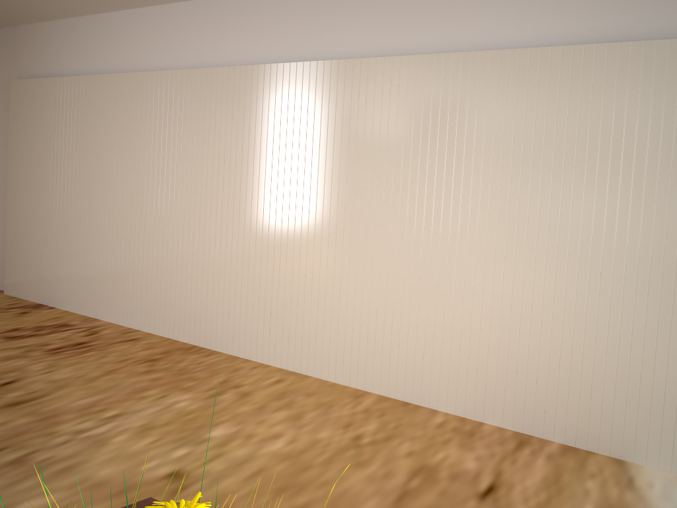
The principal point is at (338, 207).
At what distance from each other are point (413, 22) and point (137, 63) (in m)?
2.31

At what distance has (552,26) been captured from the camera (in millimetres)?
2942

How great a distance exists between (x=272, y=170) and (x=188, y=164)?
746 millimetres

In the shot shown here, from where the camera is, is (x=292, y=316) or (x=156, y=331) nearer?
(x=292, y=316)

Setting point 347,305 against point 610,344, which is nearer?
point 610,344

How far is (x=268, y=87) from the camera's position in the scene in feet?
12.4

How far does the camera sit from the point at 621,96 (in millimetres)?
2722

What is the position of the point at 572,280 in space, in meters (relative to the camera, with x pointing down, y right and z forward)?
(0.36, 1.14, 2.84)

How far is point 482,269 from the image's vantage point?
307cm

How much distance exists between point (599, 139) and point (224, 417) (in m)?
2.29

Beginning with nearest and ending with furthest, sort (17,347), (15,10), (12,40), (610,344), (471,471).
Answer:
(471,471) < (610,344) < (17,347) < (15,10) < (12,40)

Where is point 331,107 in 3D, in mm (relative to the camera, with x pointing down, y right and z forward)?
(-603, -42, 3533)

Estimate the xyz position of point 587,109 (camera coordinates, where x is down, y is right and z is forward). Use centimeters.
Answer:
(-47, 119, 280)

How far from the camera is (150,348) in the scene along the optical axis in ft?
13.2

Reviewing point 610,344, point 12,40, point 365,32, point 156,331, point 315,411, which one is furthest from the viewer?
point 12,40

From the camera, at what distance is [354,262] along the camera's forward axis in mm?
3465

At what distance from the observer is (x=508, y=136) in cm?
299

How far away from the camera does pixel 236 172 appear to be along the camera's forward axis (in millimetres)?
3924

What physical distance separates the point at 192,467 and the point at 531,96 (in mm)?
2331

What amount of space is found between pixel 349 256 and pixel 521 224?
1032 mm

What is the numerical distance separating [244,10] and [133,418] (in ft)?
8.62

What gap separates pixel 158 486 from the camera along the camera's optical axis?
2287 millimetres

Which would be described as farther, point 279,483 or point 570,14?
point 570,14
